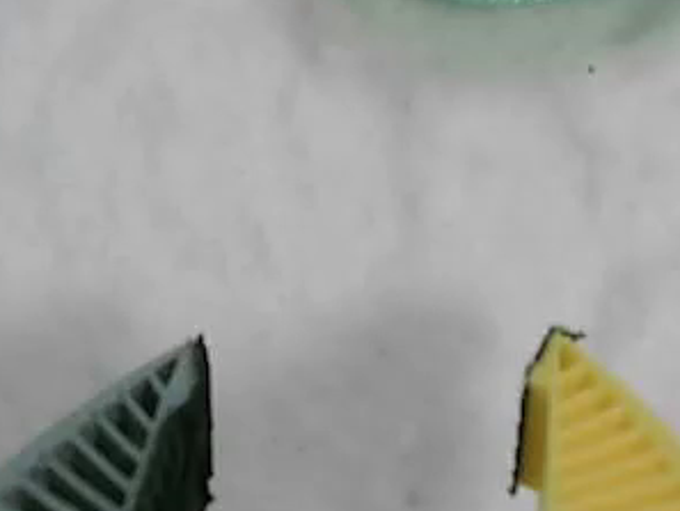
The scene depth at pixel (612, 14) is 18 cm.
The picture puts pixel (507, 37) at a depth of 18 cm.
The range from the camera to pixel (81, 372) is 18 cm.
Measured in 3D, the distance from pixel (81, 372) to pixel (321, 230) is 5 cm.
The distance between the camera and pixel (195, 193) comes out to 18 cm.
Measured from the camera, pixel (195, 198) is 18 cm away.
Pixel (321, 230) lies at roughly 18 cm from the camera.
From pixel (612, 14) to pixel (195, 198) it is 8 cm.
